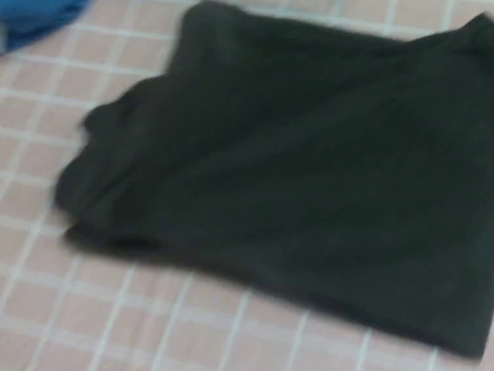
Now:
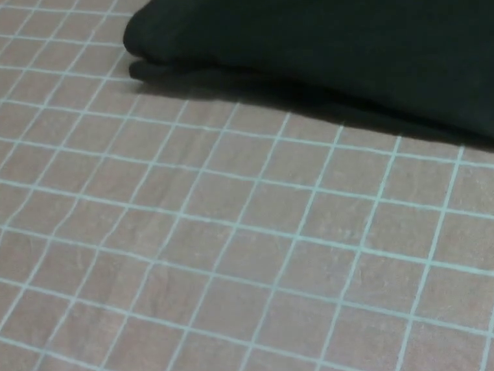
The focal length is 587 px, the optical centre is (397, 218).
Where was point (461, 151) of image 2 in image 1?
[434, 355]
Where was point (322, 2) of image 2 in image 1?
[279, 166]
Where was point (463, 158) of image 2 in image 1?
[436, 364]
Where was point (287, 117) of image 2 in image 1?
[245, 298]
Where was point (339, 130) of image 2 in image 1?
[304, 317]
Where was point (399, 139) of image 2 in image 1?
[368, 333]
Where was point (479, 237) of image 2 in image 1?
out of view
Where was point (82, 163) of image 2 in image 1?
[21, 343]
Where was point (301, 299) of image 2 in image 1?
out of view
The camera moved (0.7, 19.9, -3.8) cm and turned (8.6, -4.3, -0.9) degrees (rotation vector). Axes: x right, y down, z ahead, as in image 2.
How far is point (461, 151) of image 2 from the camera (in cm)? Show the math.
Same point in image 1: (434, 355)
Lens distortion: small
Without the rotation = (434, 355) rotated by (-8.6, 4.3, 0.9) degrees = (479, 455)
Shift in y = 455 − 151 = 304 px
Pixels from centre = 455 − 218 = 237 px
Depth = (focal length × move down − pixels from centre × move ahead) / shift = (587 × 19.9 − 237 × (-3.8)) / 304 = (11681.3 − (-900.6)) / 304 = 12581.9 / 304 = 41.4 cm
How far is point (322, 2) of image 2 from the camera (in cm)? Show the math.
Same point in image 1: (279, 166)
Lens distortion: small
Without the rotation = (279, 166) rotated by (-8.6, 4.3, 0.9) degrees = (325, 253)
Shift in y = 253 − 2 = 251 px
Pixels from centre = 253 − 218 = 35 px
Depth = (focal length × move down − pixels from centre × move ahead) / shift = (587 × 19.9 − 35 × (-3.8)) / 251 = (11681.3 − (-133)) / 251 = 11814.3 / 251 = 47.1 cm
